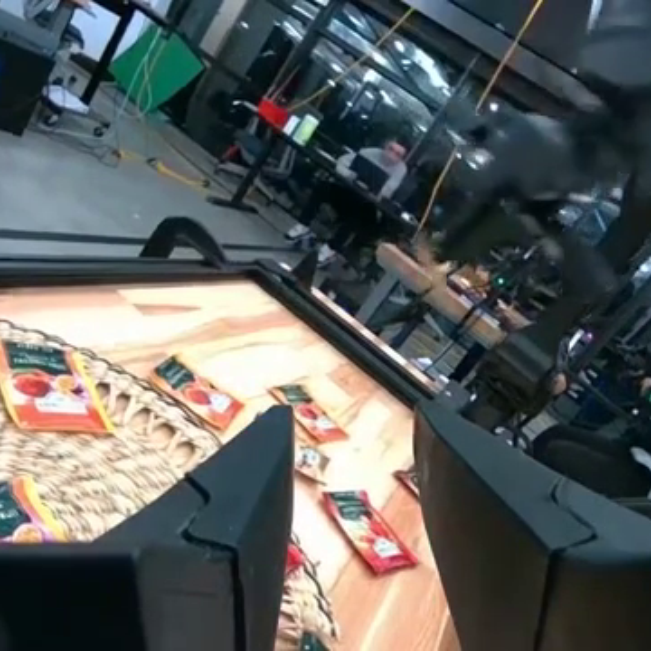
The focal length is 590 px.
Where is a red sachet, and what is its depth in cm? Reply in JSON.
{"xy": [380, 548], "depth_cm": 44.2}
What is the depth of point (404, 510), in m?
0.522
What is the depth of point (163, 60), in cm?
400.8
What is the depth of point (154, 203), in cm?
363.3
